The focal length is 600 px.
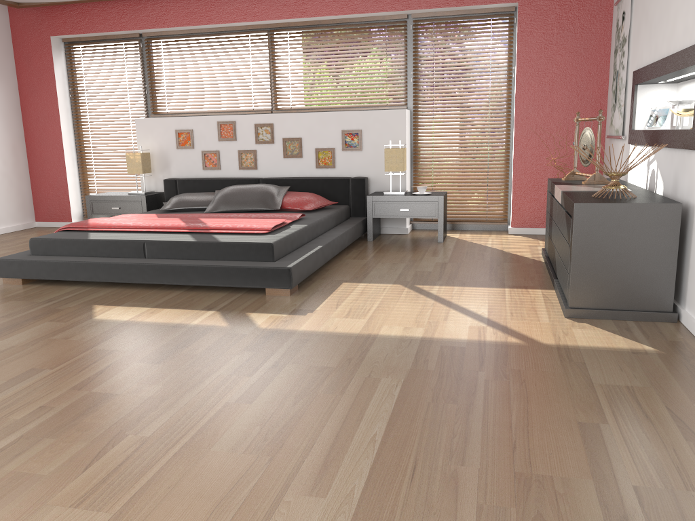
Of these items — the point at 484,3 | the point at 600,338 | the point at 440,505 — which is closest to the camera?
the point at 440,505

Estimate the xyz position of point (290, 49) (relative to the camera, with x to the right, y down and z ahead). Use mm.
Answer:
(-583, -2177, 6197)

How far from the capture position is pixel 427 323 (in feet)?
10.3

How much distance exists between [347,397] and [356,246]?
3139 mm

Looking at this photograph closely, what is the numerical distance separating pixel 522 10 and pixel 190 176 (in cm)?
364

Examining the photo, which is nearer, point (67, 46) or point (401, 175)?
point (401, 175)

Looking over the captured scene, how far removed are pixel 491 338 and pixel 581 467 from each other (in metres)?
1.15

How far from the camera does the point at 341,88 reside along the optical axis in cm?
610

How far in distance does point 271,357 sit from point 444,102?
3975mm

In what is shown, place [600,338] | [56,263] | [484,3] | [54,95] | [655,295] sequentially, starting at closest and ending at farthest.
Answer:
[600,338], [655,295], [56,263], [484,3], [54,95]

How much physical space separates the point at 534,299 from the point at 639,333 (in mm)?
711

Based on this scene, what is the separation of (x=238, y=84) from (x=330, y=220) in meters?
2.23

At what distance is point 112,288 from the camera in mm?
4039

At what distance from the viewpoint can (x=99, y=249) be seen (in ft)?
13.6

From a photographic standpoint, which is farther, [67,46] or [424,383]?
[67,46]

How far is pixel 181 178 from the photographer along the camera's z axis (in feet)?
20.5

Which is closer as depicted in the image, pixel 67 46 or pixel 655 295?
pixel 655 295

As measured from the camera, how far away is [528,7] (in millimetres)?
5378

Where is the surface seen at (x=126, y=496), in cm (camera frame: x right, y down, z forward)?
(-61, 66, 167)

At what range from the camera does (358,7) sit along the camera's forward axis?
5725 millimetres

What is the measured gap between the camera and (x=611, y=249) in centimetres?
307

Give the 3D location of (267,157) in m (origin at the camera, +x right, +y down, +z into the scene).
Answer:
(-0.81, -1.05, 6.14)

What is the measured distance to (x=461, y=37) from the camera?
18.8 feet
